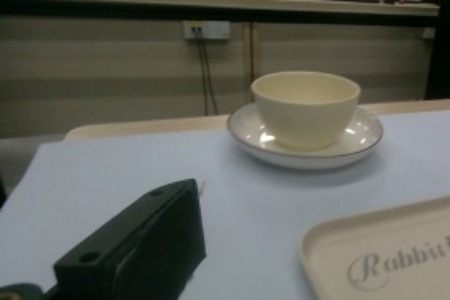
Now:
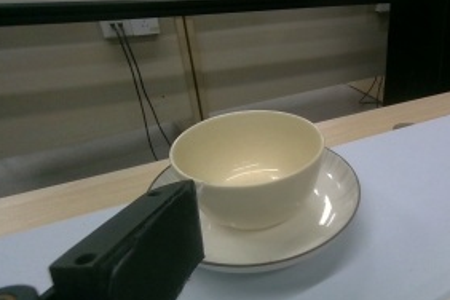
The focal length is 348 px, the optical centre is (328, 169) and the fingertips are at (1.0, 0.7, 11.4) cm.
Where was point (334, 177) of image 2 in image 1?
[363, 124]
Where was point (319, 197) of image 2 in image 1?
[349, 134]
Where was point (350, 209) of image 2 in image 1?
[372, 141]
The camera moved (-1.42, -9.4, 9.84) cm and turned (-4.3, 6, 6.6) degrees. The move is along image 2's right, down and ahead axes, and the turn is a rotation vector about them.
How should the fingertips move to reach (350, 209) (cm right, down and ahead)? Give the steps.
Match in image 1: (372, 141)
Lens distortion: small
Without the rotation = (372, 141) rotated by (4.3, -6, -6.6) degrees = (331, 112)
Parallax in y = 112 − 209 = -97 px
Pixels from centre = 112 − 169 = -57 px
Depth = (focal length × move down − pixels from centre × move ahead) ÷ parallax = (348 × (-9.4) − (-57) × 9.84) ÷ (-97) = (-3271.2 − (-560.88)) ÷ (-97) = -2710.32 ÷ (-97) = 27.9 cm
Right of the camera = (x − centre x) × depth ÷ focal length = (350 − 328) × 27.9 ÷ 348 = 1.8 cm
Down from the camera = (y − centre y) × depth ÷ focal length = (209 − 169) × 27.9 ÷ 348 = 3.2 cm
From the fingertips = (right, down, depth) − fingertips = (1.8, 3.2, 27.9) − (1.0, 0.7, 11.4) = (0.8, 2.5, 16.5) cm
Between the fingers? no
